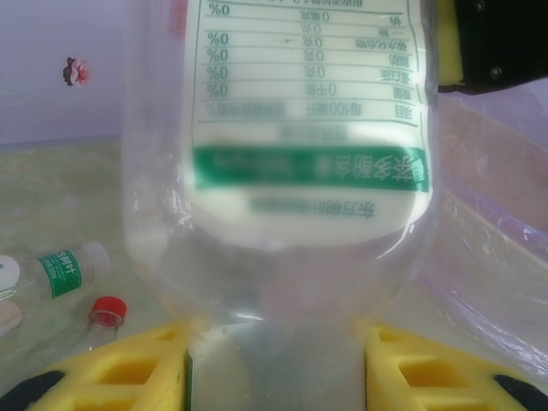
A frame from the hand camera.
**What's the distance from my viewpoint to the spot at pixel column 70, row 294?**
359 mm

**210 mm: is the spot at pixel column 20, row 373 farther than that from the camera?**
yes

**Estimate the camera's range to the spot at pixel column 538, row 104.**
537 mm

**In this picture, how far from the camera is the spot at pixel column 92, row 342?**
332 mm

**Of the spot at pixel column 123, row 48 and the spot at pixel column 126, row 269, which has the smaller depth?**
the spot at pixel column 126, row 269

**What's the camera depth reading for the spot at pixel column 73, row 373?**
61 mm

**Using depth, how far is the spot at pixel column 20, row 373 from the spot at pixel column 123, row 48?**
451 mm

